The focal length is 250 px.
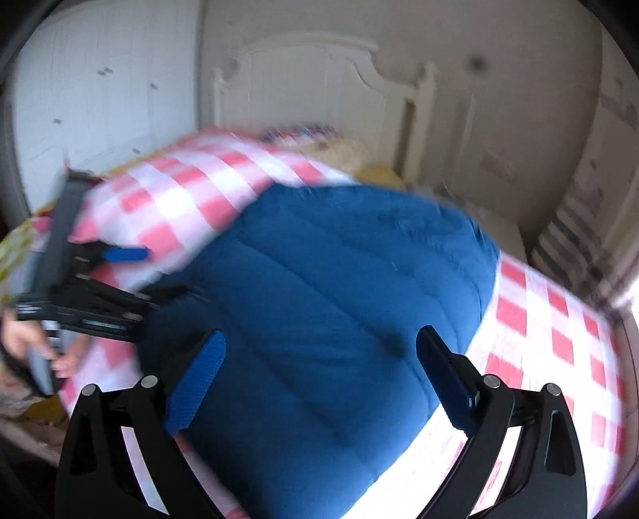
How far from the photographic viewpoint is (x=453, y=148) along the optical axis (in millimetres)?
889

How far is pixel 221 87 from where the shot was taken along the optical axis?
4.747 ft

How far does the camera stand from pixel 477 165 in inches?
33.81

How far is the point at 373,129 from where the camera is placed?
3.395 ft

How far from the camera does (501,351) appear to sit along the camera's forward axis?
215 millimetres

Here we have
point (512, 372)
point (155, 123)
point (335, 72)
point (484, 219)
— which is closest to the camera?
point (512, 372)

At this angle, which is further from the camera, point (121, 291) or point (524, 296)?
point (524, 296)

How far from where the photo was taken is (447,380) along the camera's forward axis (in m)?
0.076

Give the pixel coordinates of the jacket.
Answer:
[320,300]

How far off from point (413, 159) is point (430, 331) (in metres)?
1.091

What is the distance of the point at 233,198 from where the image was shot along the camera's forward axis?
407mm

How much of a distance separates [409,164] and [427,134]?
0.165 metres

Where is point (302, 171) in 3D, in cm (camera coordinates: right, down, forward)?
(-3.7, -20.5, 51.4)

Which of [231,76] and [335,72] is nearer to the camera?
[335,72]

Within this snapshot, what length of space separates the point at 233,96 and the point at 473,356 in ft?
6.471

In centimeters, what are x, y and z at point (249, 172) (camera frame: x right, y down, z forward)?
(-14.0, -18.6, 45.7)

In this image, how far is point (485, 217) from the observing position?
2.700 feet

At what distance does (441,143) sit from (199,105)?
6.839 ft
